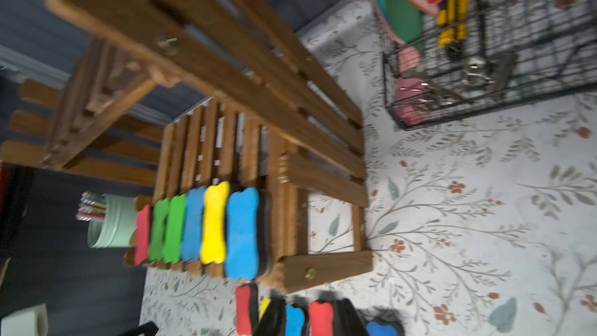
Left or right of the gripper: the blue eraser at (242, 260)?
left

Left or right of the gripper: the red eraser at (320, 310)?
right

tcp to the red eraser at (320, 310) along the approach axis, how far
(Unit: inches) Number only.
5.2

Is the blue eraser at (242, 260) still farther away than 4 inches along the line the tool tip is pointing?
no

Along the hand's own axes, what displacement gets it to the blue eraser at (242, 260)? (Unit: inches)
left: 2.3, down: 1.9, forward: 3.0

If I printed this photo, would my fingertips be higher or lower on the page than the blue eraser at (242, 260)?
lower

